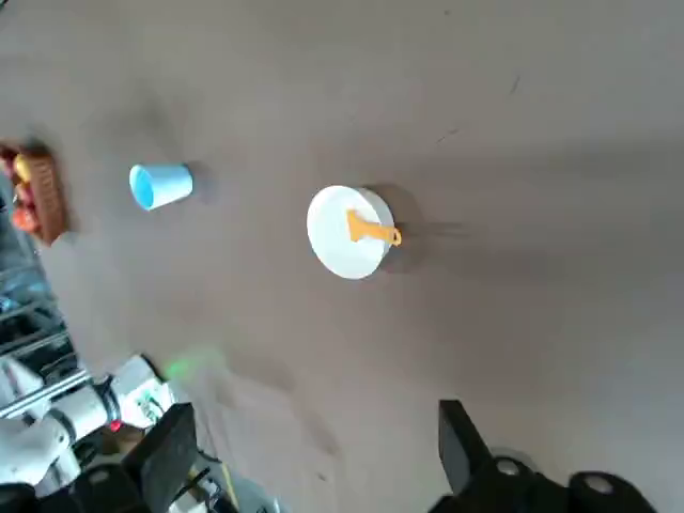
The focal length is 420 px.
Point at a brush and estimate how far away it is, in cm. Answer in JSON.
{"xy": [373, 229], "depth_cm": 48.9}
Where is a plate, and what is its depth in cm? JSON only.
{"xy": [344, 233], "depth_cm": 54.2}
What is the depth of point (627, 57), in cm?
32.9
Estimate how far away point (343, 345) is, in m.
0.649
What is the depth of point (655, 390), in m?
0.396
